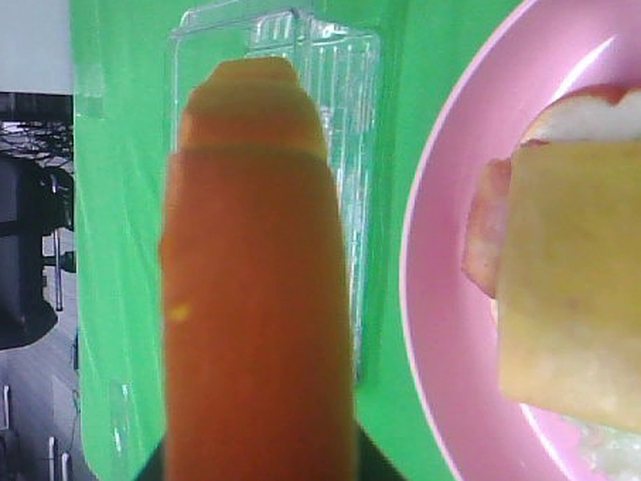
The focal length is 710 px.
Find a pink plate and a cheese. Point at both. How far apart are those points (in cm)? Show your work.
Pink plate: at (606, 21), depth ≈ 22.0 cm
Cheese: at (600, 255), depth ≈ 20.0 cm
Difference in the image plane ≈ 7.3 cm
Depth difference = 22.0 - 20.0 = 2.0 cm
Straight-line distance = √(difference in the image plane² + depth difference²) = √(7.3² + 2.0²) = 7.6 cm
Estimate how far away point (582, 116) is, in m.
0.22
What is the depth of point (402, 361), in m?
0.32
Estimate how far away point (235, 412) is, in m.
0.07
